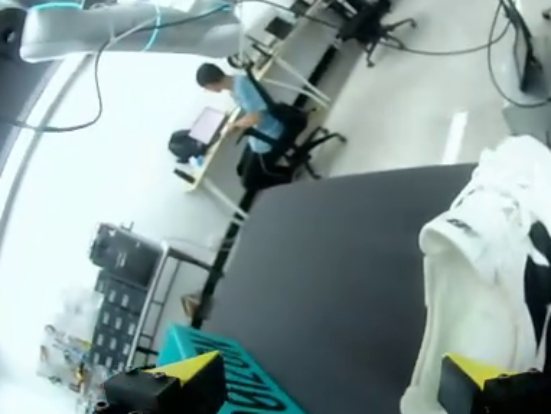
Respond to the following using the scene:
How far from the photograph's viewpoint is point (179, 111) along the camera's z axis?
3011mm

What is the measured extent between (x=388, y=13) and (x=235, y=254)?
3.731 m

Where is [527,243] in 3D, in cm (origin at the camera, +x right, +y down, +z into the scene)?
(17.6, 2.1, 16.0)

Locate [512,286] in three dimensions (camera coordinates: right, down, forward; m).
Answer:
(0.145, 0.047, 0.142)

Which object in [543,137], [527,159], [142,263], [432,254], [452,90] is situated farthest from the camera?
[142,263]

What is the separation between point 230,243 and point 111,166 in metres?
1.512

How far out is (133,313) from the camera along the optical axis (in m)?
2.424

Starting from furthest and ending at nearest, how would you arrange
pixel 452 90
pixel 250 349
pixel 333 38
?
1. pixel 333 38
2. pixel 452 90
3. pixel 250 349

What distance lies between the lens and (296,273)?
0.550 meters

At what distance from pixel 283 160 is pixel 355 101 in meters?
0.844

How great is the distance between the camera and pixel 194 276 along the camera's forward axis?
3.082 meters

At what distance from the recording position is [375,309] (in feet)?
1.157

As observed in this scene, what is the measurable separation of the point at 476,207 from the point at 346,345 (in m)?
0.264

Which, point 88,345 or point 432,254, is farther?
point 88,345

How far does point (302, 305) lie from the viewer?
489 millimetres

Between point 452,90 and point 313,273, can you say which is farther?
point 452,90

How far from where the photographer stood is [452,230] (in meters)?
0.152

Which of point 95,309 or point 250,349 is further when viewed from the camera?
point 95,309

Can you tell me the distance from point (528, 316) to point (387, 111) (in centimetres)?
215.1

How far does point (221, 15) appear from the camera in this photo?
1.771 feet

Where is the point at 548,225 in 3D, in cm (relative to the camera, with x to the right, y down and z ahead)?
(21.2, 0.8, 16.8)

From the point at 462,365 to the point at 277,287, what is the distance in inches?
20.45

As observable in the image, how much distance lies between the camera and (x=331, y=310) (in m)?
0.422
